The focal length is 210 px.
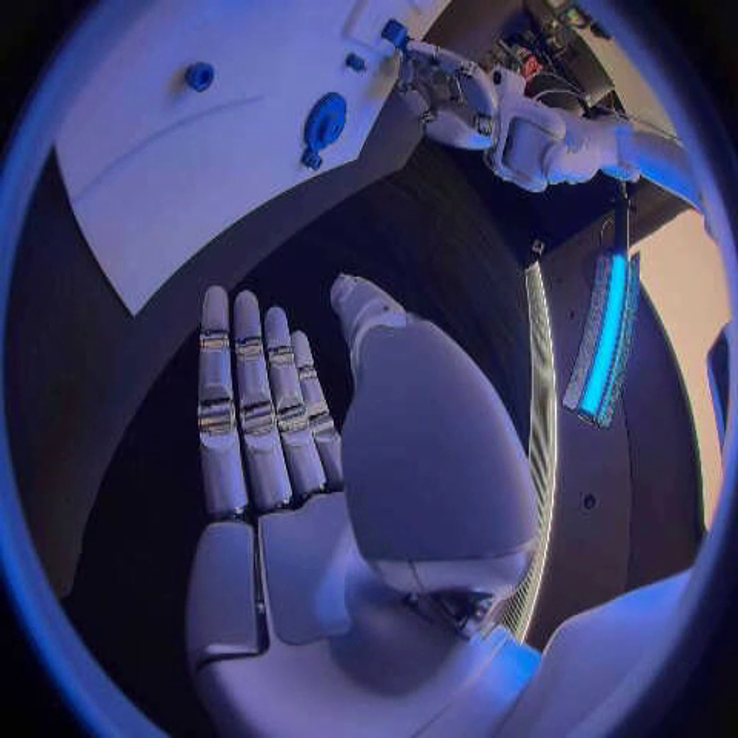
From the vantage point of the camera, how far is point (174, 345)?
21.4 cm

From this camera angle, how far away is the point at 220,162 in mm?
114

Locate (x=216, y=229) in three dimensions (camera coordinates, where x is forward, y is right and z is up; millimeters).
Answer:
(165, -150, 114)

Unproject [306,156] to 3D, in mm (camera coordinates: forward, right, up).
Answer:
(197, -67, 205)

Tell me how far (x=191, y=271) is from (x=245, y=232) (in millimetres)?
83

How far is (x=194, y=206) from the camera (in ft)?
0.395

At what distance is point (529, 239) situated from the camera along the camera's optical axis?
1852 mm

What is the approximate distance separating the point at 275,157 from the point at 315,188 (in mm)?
150

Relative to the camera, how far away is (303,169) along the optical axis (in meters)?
0.222

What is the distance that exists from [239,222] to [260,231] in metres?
0.055

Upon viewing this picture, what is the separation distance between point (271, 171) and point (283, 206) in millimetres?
88

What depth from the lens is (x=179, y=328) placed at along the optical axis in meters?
0.206

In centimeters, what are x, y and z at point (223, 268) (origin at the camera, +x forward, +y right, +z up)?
(23.0, -18.5, 10.7)

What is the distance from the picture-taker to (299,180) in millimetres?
232

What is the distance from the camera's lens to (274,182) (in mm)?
195

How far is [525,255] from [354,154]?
2.760 meters

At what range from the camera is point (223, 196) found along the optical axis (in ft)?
0.473
